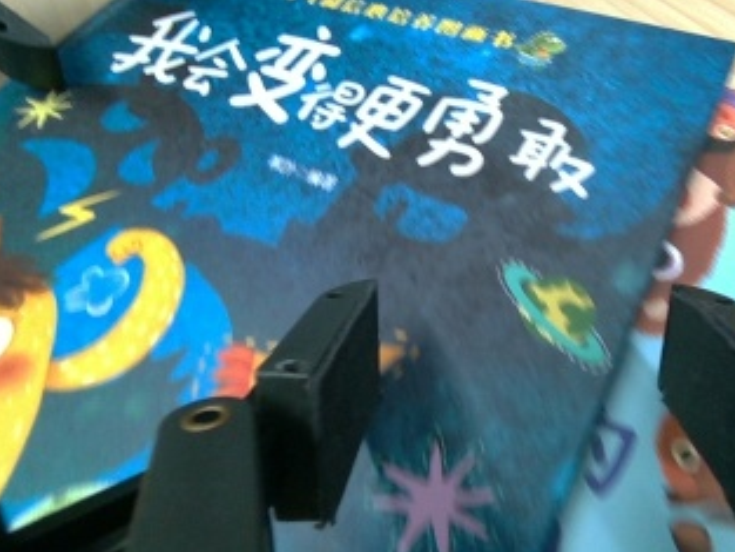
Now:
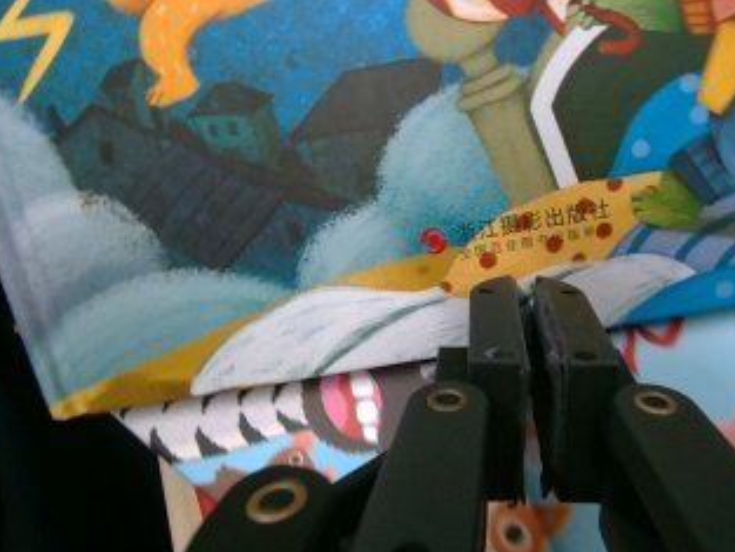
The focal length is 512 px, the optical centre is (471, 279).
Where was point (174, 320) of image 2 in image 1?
out of view
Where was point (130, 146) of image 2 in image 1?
out of view
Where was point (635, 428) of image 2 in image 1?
on the gripper
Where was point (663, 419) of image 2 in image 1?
on the gripper
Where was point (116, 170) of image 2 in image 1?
out of view
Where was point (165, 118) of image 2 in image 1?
out of view
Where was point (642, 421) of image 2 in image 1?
on the gripper
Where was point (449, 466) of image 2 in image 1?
on the gripper
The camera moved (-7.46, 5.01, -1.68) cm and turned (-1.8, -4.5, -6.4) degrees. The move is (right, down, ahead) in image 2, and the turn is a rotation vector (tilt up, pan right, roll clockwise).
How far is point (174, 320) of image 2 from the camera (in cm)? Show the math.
Same point in image 1: out of view, so can't triangulate
Estimated depth ≈ 10.5 cm
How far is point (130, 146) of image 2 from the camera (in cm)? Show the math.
Same point in image 1: out of view, so can't triangulate
Estimated depth ≈ 10.4 cm
